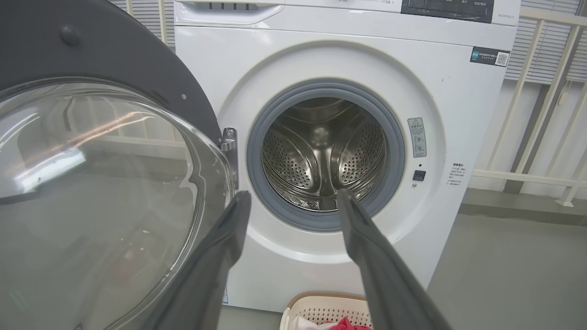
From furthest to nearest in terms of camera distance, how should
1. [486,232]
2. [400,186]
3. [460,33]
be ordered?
[486,232] > [400,186] > [460,33]

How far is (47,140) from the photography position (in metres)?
0.174

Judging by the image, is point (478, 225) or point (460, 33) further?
point (478, 225)

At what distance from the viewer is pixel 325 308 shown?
0.543 metres

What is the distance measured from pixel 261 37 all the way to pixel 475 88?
38.4 centimetres

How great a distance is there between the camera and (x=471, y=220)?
3.838 ft

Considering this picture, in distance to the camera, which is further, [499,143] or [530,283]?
[499,143]

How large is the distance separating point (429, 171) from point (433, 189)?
0.039 meters

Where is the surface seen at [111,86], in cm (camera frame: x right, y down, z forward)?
(-18.2, -7.4, 21.6)

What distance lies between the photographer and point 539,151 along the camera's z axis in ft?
4.241

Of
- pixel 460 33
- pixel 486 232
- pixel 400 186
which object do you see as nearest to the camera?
pixel 460 33

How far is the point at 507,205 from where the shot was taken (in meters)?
1.260

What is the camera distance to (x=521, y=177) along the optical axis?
4.269ft

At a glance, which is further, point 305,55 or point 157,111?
point 305,55

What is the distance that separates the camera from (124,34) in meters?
0.218

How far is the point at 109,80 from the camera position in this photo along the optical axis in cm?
21.3

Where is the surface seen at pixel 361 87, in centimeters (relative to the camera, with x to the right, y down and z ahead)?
(12.4, -13.4, 41.4)

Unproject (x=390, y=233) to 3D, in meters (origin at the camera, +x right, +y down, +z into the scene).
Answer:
(0.218, 0.167, 0.507)

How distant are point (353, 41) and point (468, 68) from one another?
204 millimetres

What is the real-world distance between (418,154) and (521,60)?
1.260 metres

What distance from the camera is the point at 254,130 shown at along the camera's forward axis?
455 millimetres

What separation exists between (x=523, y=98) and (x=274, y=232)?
1.558m

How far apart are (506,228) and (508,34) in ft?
3.916
